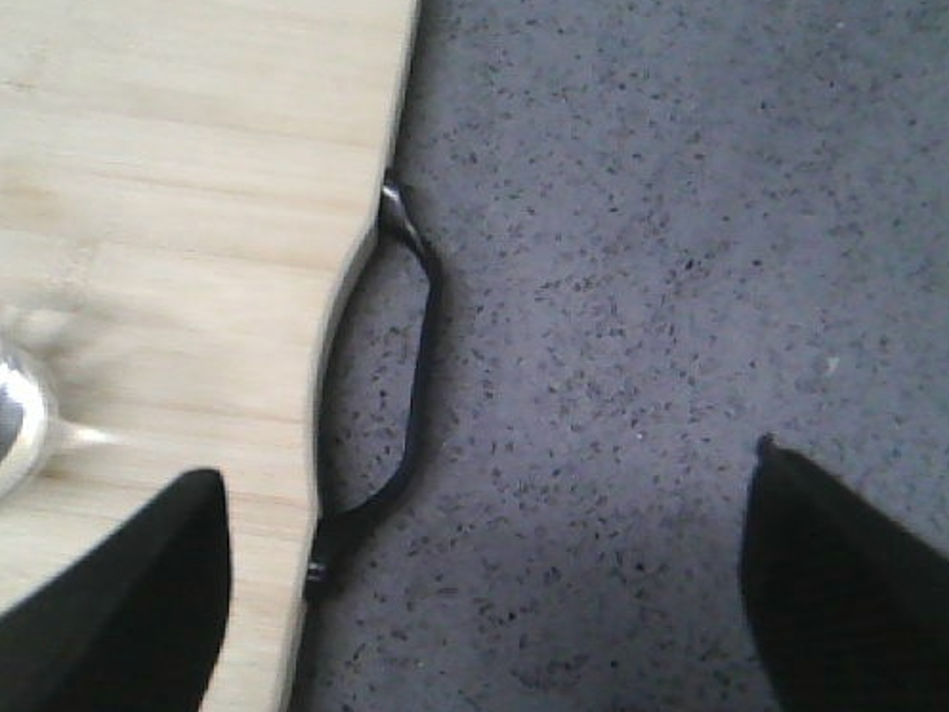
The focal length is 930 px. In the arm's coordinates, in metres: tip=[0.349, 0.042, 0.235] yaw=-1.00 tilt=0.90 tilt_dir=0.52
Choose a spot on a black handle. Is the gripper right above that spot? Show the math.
Black handle: pixel (342, 531)
Where the gripper would land: (467, 669)
Gap right in the image ~ -0.029 m
Gap up in the image ~ 0.027 m
Image right, in the arm's axes = (cos(yaw), sin(yaw)) = (cos(-1.00), sin(-1.00)) = (0.540, -0.841)
Image up, in the arm's axes = (-sin(yaw), cos(yaw)) = (0.841, 0.540)
Move = gap right * image right + gap up * image up = -0.029 * (0.540, -0.841) + 0.027 * (0.841, 0.540) = (0.007, 0.039) m
Goal = tip + move = (0.349, 0.042) + (0.007, 0.039) = (0.356, 0.081) m
Distance to move = sqrt(0.007**2 + 0.039**2) = 0.040 m
Lined up (within 0.02 m)? 0.040 >= 0.02, so no
